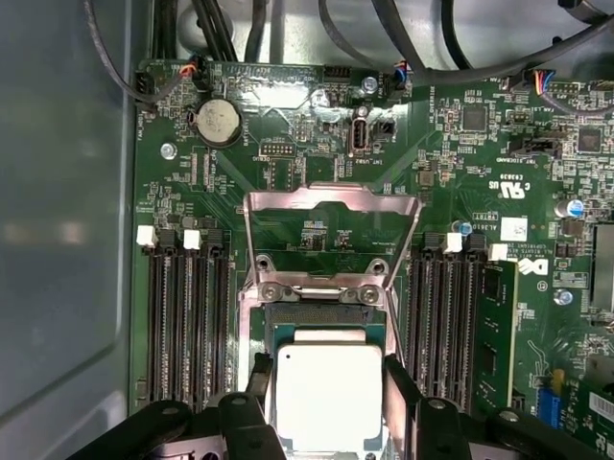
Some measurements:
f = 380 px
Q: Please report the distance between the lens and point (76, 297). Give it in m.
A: 0.141 meters.
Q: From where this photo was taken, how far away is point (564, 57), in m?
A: 0.196 meters.
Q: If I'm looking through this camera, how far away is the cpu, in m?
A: 0.146 meters.
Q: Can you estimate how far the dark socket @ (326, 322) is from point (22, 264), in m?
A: 0.105 meters.
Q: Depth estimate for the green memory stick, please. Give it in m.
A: 0.166 meters.
